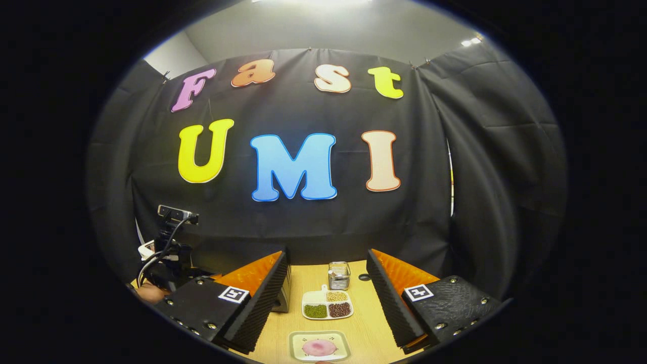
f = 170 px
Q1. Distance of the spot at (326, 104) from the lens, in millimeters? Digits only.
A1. 612

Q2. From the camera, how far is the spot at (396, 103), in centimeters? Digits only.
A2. 65.8

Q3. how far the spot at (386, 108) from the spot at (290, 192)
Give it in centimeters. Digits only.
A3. 62.0

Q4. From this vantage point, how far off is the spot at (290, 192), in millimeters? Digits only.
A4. 610

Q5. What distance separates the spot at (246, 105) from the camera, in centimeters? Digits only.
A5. 56.1

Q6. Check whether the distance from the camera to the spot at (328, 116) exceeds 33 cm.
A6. yes

